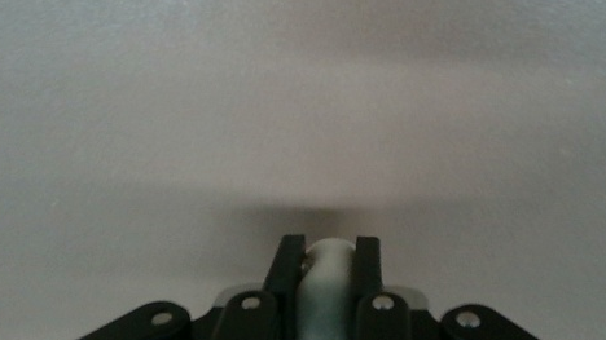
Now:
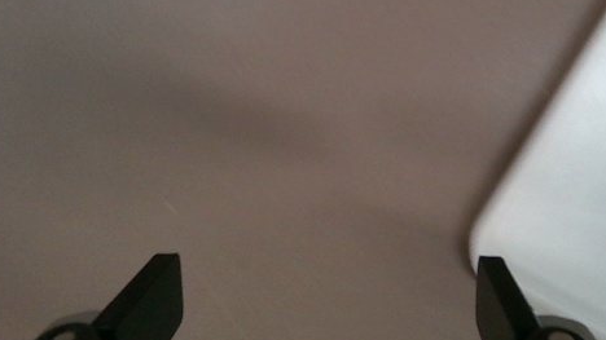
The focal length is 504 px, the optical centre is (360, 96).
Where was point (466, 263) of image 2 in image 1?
out of view
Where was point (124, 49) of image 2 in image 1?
[382, 202]
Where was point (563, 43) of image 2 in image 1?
out of view
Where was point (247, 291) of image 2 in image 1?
out of view
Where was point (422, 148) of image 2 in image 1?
out of view
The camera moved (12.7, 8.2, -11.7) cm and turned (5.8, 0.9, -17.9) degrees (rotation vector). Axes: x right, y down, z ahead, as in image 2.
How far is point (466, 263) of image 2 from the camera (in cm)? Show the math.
Match in image 1: out of view, so can't triangulate
Depth by eye: about 30.6 cm
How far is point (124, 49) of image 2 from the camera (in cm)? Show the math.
Match in image 1: (382, 202)
Lens distortion: small
Without the rotation = (382, 202) rotated by (-5.8, -0.9, 17.9) degrees = (332, 256)
Shift in x = 332 - 124 = 208 px
Pixels from centre = 332 - 360 = -28 px
Depth = (focal length * move right - pixels from centre * move ahead) / shift = (504 * 12.7 - (-28) * (-11.7)) / 208 = (6400.8 - 327.6) / 208 = 6073.2 / 208 = 29.2 cm
